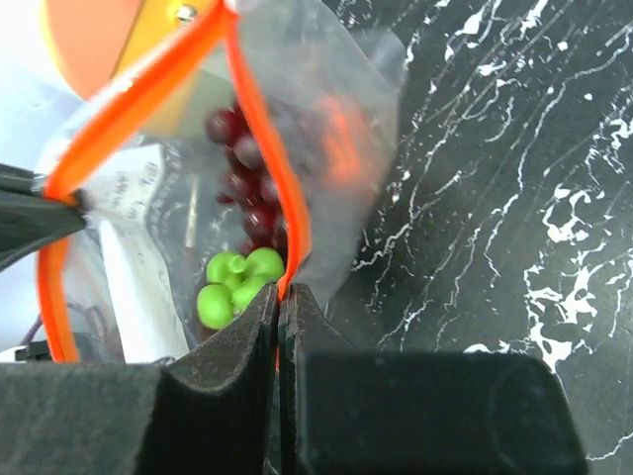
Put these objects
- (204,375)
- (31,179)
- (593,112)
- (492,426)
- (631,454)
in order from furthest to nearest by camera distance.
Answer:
(593,112), (631,454), (31,179), (204,375), (492,426)

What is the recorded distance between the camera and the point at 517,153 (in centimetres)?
33.9

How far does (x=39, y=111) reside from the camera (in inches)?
23.15

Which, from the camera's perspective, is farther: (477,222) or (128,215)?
(477,222)

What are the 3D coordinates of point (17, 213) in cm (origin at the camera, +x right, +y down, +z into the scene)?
(-10.4, -0.8, 14.5)

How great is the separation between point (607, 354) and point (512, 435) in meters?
0.314

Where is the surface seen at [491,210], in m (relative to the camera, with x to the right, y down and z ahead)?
(0.138, -0.022, 0.343)

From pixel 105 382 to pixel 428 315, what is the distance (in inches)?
13.55

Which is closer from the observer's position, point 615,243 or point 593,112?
point 615,243

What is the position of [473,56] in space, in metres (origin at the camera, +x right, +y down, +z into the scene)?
(0.136, -0.157, 0.376)

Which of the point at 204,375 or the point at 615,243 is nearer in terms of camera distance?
the point at 204,375

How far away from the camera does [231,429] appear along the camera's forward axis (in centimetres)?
6.0

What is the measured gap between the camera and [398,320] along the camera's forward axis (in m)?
0.369

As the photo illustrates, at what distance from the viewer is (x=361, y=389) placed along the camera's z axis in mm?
33

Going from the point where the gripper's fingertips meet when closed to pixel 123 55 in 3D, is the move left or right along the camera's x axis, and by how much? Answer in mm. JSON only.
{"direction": "left", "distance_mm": 159}

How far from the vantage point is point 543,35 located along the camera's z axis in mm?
345

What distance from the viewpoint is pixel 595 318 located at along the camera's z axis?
0.954 ft

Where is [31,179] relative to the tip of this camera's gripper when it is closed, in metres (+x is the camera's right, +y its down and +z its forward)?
(-0.090, -0.039, 0.001)

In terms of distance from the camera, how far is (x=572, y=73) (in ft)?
1.076

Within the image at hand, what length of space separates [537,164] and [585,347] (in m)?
0.136

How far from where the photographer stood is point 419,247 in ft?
1.215

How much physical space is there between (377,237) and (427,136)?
3.95 inches

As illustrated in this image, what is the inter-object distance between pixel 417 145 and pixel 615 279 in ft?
0.606

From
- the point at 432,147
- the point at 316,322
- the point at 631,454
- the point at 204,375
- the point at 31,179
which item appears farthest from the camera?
the point at 432,147

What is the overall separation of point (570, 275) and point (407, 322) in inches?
4.95

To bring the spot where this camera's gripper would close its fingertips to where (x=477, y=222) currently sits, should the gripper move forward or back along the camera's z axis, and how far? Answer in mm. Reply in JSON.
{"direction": "forward", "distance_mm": 199}

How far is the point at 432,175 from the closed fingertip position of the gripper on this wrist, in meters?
0.263
